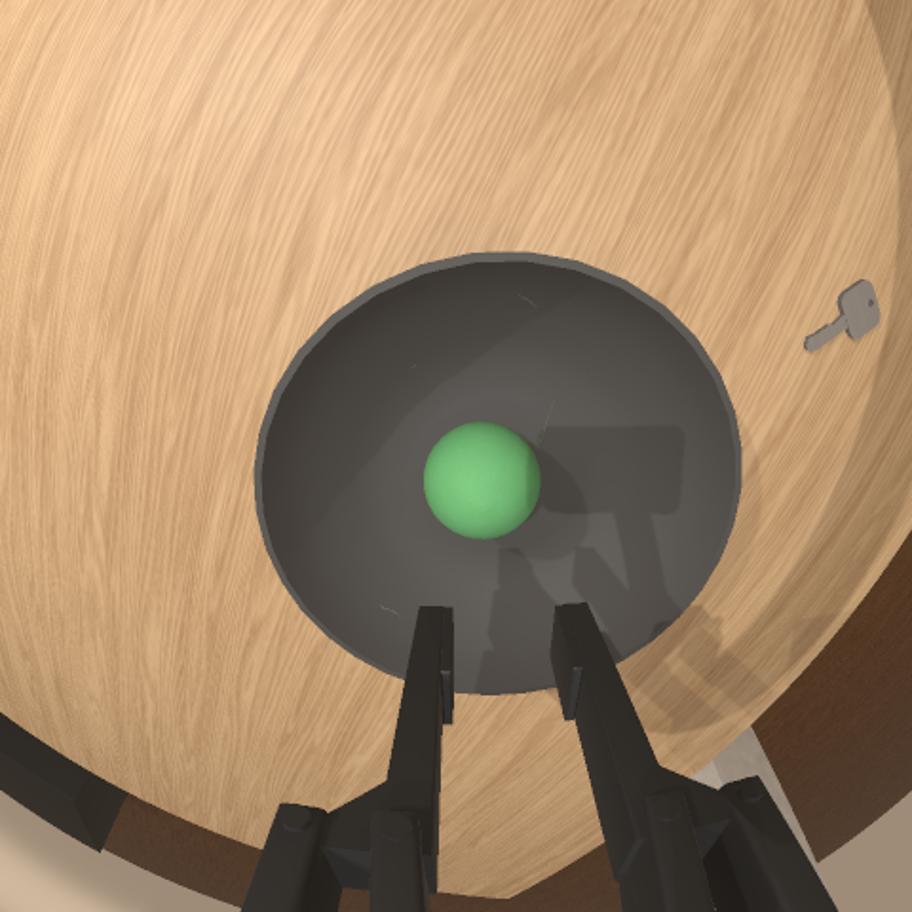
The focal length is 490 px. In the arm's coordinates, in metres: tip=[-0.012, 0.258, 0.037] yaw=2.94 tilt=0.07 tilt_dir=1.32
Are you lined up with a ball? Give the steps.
Ball: at (481, 479)
Where the gripper would land: (493, 530)
Gap right in the picture: about -0.004 m
Gap up in the picture: about 0.020 m
Picture right, in the arm's axes = (cos(yaw), sin(yaw)) = (cos(2.94), sin(2.94)) = (-0.980, 0.200)
Picture up, in the arm's axes = (-sin(yaw), cos(yaw)) = (-0.200, -0.980)
Move = gap right * picture right + gap up * picture up = -0.004 * (-0.980, 0.200) + 0.020 * (-0.200, -0.980) = (0.000, -0.020) m
New position = tip + move = (-0.012, 0.258) + (0.000, -0.020) = (-0.012, 0.238) m
Length of the move = sqrt(0.000^2 + (-0.020)^2) = 0.02000 m
Lined up (within 0.02 m)? 0.02000 >= 0.02, so no
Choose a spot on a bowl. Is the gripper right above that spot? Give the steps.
Bowl: at (586, 420)
Where the gripper would land: (493, 530)
Gap right in the picture: about 0.039 m
Gap up in the picture: about 0.026 m
Picture right, in the arm's axes = (cos(yaw), sin(yaw)) = (cos(2.94), sin(2.94)) = (-0.980, 0.200)
Picture up, in the arm's axes = (-sin(yaw), cos(yaw)) = (-0.200, -0.980)
Move = gap right * picture right + gap up * picture up = 0.039 * (-0.980, 0.200) + 0.026 * (-0.200, -0.980) = (-0.043, -0.018) m
New position = tip + move = (-0.012, 0.258) + (-0.043, -0.018) = (-0.055, 0.240) m
Length of the move = sqrt((-0.043)^2 + (-0.018)^2) = 0.047 m
Lined up (within 0.02 m)? 0.047 >= 0.02, so no
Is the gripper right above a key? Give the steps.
Key: at (850, 318)
Where the gripper would land: (493, 530)
Gap right in the picture: about 0.169 m
Gap up in the picture: about 0.082 m
Picture right, in the arm's axes = (cos(yaw), sin(yaw)) = (cos(2.94), sin(2.94)) = (-0.980, 0.200)
Picture up, in the arm's axes = (-sin(yaw), cos(yaw)) = (-0.200, -0.980)
Move = gap right * picture right + gap up * picture up = 0.169 * (-0.980, 0.200) + 0.082 * (-0.200, -0.980) = (-0.182, -0.047) m
New position = tip + move = (-0.012, 0.258) + (-0.182, -0.047) = (-0.194, 0.211) m
Length of the move = sqrt((-0.182)^2 + (-0.047)^2) = 0.188 m
Lined up (within 0.02 m)? 0.188 >= 0.02, so no
